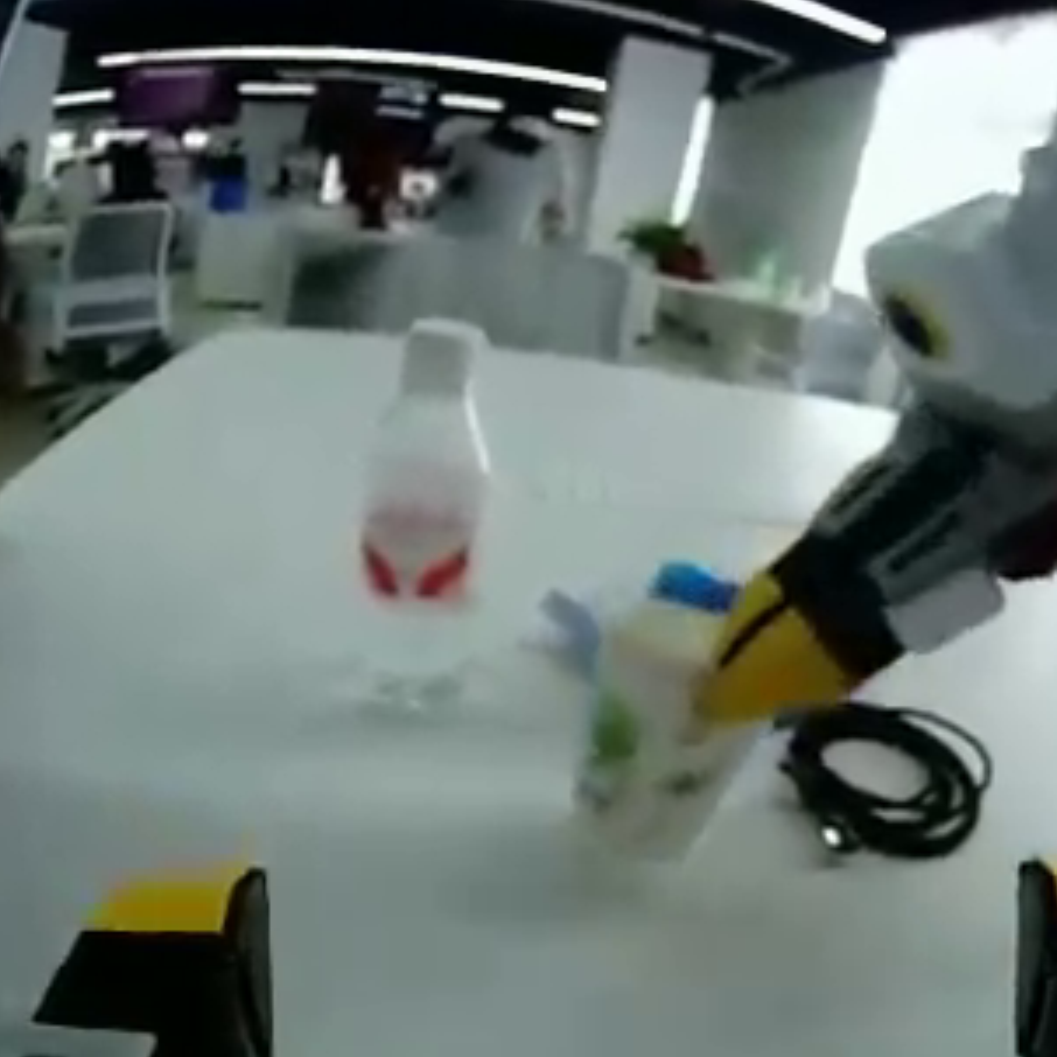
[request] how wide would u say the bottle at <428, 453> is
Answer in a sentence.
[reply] It measures about 0.047 meters.
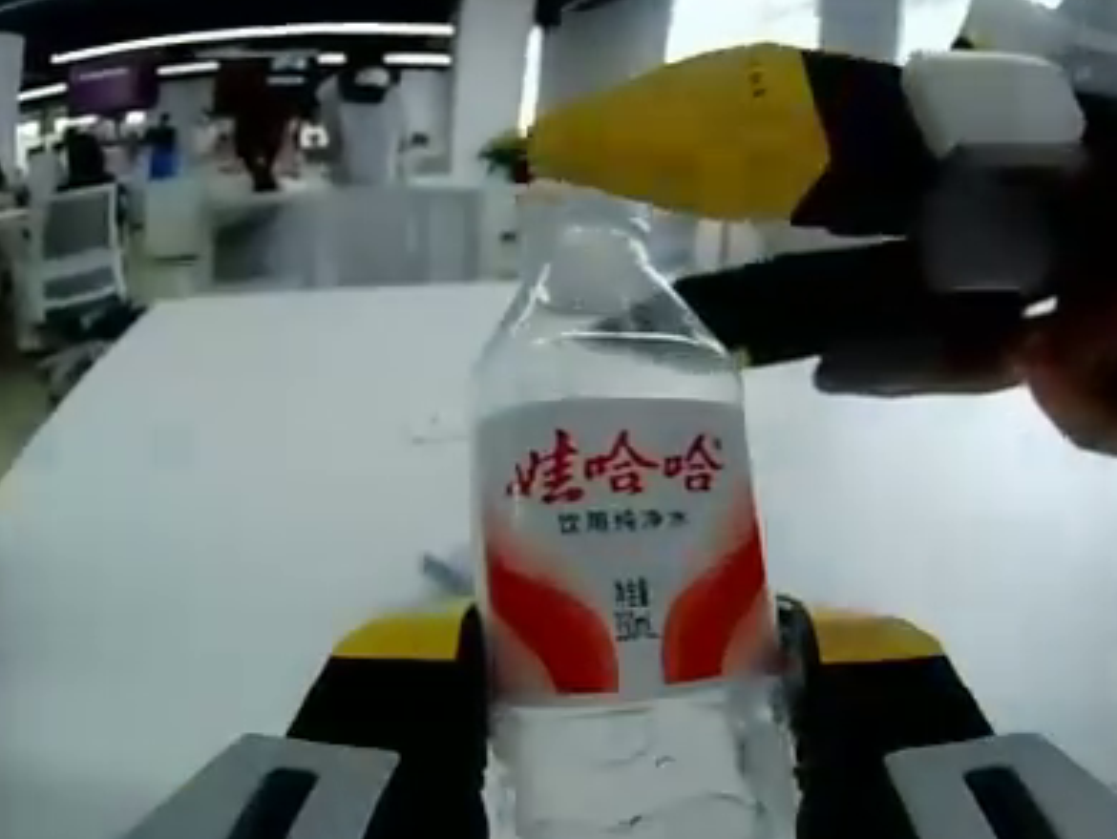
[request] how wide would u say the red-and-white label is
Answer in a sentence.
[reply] It measures about 0.044 meters.
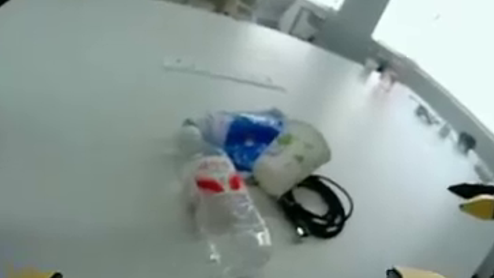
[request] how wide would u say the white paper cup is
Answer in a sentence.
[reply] It measures about 0.055 meters.
